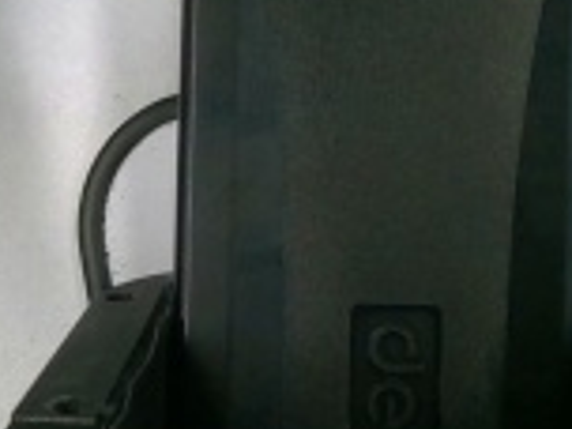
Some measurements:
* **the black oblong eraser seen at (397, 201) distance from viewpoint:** 7.8 cm.
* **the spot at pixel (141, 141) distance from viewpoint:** 11.9 cm.
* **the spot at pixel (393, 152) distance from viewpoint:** 7.9 cm.
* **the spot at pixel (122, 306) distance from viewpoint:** 8.4 cm.
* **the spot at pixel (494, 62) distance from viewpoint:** 8.0 cm.
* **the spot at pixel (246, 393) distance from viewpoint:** 7.7 cm.
